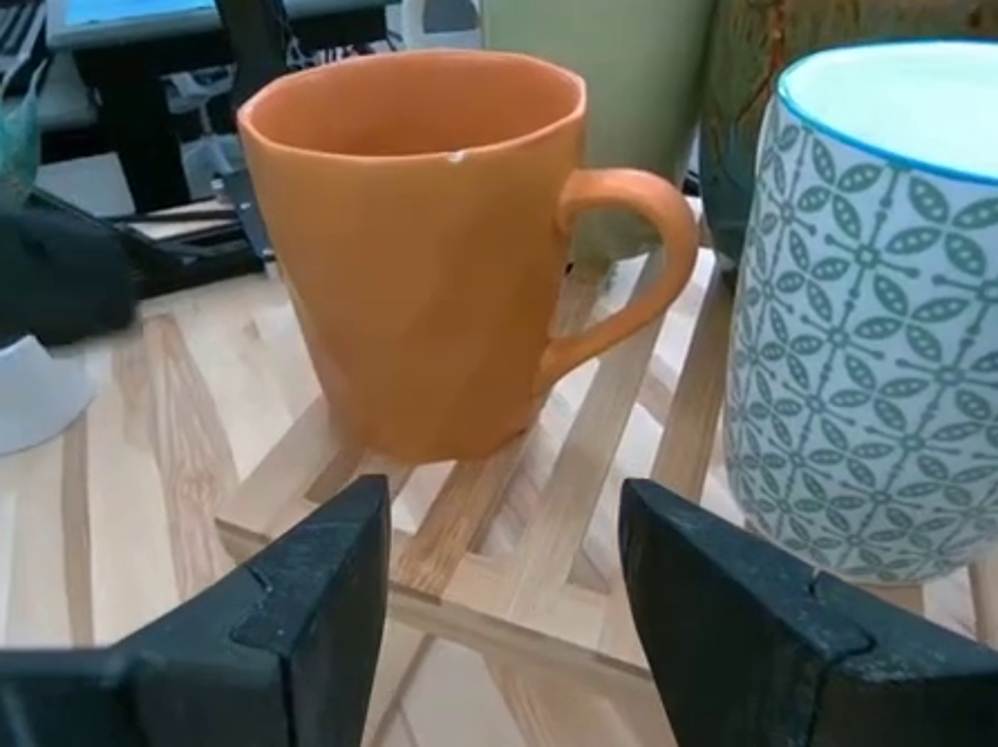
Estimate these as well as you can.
### How far left/right, up/down and in/out from the fingertips is the patterned mug near (x=938, y=358)? Use a full sentence.
The gripper-frame move from the fingertips to the patterned mug near (x=938, y=358) is 8cm right, 1cm up and 3cm forward.

### Determine the vertical component, in the gripper camera image, of the orange mug near (x=426, y=188)'s offset from the gripper's pointing line. Use a full sentence.
Seen from the wrist camera, the orange mug near (x=426, y=188) sits off the gripper axis vertically, at 4cm up.

### Does the orange mug near (x=426, y=188) appear on the right-hand side relative to the gripper?
No

